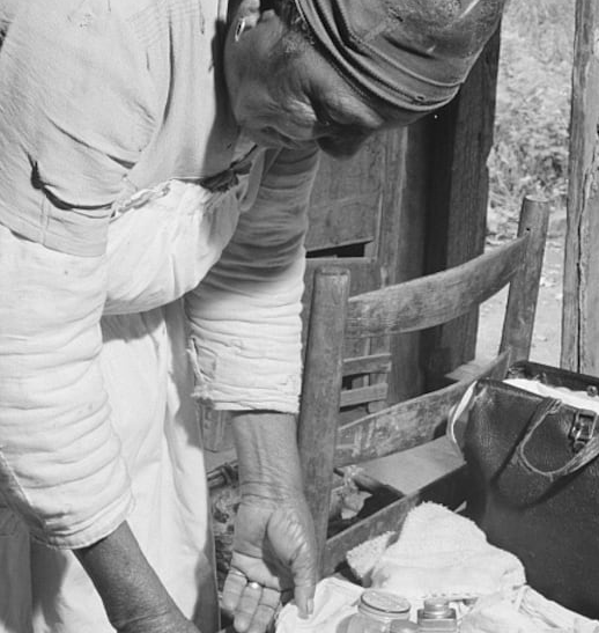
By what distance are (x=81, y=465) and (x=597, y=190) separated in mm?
2380

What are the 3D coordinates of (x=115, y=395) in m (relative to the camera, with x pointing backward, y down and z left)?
(-2.15, 0.11, 0.27)

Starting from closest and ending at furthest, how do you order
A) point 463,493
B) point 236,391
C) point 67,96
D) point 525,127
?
point 67,96 → point 236,391 → point 463,493 → point 525,127

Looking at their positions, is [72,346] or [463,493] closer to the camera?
[72,346]

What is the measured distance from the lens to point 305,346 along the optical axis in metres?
2.74

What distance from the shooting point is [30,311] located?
67.2 inches

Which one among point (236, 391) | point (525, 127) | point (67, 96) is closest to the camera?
point (67, 96)

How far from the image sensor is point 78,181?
1.70 meters

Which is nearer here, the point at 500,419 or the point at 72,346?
the point at 72,346

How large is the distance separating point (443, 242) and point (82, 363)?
2.77 meters

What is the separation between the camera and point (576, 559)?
263cm

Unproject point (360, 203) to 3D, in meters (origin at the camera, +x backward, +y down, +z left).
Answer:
(-4.53, -0.34, -0.18)

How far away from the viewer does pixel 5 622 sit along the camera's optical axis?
2137 mm

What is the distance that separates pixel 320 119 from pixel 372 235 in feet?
9.49

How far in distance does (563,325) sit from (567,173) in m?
0.40

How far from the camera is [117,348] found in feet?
7.08

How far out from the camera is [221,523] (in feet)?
11.6

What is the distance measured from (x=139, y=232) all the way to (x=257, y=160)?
0.90ft

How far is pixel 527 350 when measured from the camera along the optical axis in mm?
3138

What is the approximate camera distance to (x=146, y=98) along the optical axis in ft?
5.68

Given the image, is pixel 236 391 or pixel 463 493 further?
pixel 463 493

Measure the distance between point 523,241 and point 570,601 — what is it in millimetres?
770

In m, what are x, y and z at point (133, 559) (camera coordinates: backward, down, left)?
(-1.88, 0.31, 0.21)
